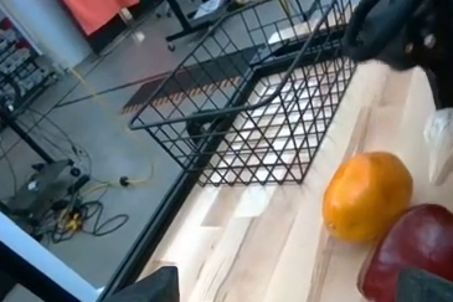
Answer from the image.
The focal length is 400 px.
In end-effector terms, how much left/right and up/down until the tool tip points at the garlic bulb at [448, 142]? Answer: 0.137 m right, 0.002 m up
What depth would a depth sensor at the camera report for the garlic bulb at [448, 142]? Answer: 0.303 m
